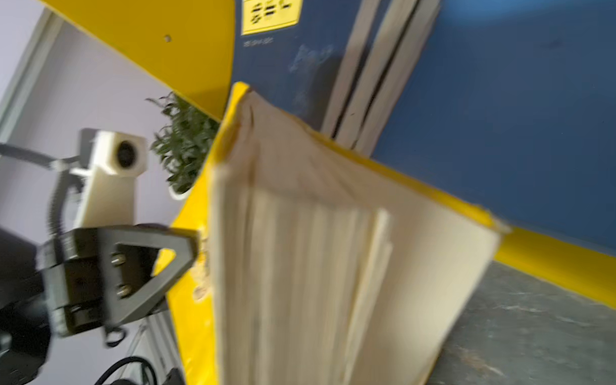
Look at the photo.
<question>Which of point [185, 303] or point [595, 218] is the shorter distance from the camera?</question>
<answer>point [595, 218]</answer>
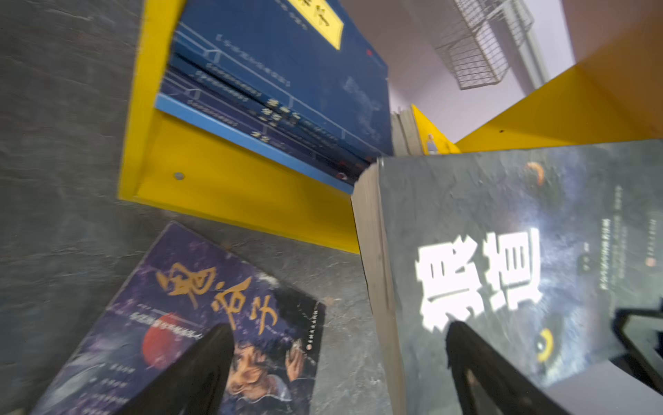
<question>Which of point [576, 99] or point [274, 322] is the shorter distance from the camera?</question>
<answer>point [274, 322]</answer>
